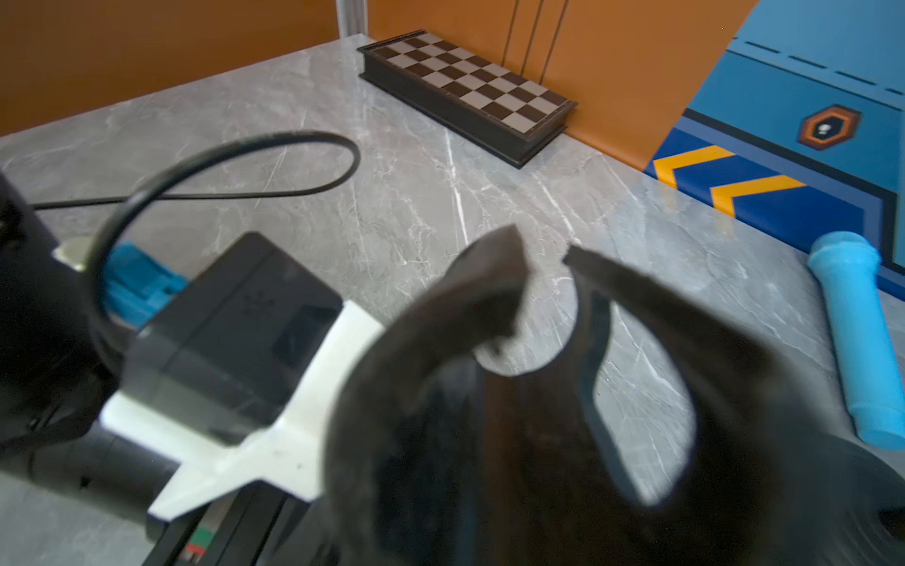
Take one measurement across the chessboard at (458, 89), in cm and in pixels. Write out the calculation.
True span ~ 32.2 cm
Edge pixels: (369, 44), (553, 138)
Span in the image = sqrt((553 - 369)**2 + (138 - 44)**2) = 207 px
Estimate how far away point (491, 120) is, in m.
0.420
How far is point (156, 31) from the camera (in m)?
0.432
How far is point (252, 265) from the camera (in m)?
0.065
